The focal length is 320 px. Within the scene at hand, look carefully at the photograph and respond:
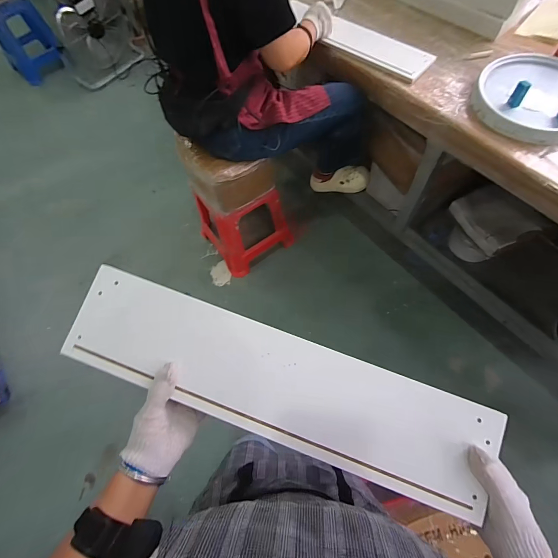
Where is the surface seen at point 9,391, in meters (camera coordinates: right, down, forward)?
(-1.255, 0.525, 1.473)

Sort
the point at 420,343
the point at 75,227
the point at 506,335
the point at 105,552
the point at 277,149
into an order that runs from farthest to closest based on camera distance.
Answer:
1. the point at 75,227
2. the point at 420,343
3. the point at 506,335
4. the point at 277,149
5. the point at 105,552

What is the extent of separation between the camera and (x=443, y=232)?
164.2cm

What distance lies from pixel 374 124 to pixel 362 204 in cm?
37.6

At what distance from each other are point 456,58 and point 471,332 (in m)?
1.044

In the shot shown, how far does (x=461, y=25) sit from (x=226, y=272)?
4.421 feet

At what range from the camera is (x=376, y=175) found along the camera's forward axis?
1550 millimetres

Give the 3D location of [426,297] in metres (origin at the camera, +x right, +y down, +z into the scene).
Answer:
(0.692, 0.084, 1.482)

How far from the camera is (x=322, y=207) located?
1.649m

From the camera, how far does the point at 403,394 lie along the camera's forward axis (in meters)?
0.396

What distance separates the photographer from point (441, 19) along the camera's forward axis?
108.4 centimetres

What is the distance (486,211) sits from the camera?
1543 millimetres

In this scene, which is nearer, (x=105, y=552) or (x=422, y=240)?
(x=105, y=552)

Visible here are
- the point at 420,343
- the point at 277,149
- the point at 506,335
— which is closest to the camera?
the point at 277,149

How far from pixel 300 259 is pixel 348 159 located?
0.536 meters

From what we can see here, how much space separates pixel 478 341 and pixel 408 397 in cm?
120.8

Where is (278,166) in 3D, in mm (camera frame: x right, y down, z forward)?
(-1, -564, 1591)

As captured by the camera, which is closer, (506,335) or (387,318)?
(506,335)

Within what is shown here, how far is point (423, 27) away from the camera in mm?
1079

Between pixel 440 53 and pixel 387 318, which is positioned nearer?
pixel 440 53

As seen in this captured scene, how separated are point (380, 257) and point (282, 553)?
4.818 feet

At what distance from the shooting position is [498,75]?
902 mm

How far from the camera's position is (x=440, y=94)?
909 mm
